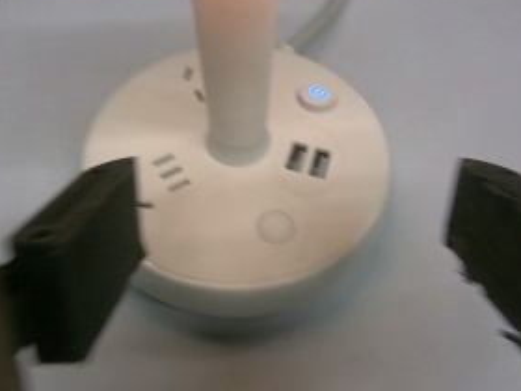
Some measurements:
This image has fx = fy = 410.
gripper opening for the plain round button near column 276, row 226 = 12mm
closest to lens, the plain round button near column 276, row 226 or the lit blue button near column 317, row 94 = the plain round button
the lit blue button near column 317, row 94 ↔ the plain round button near column 276, row 226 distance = 63mm
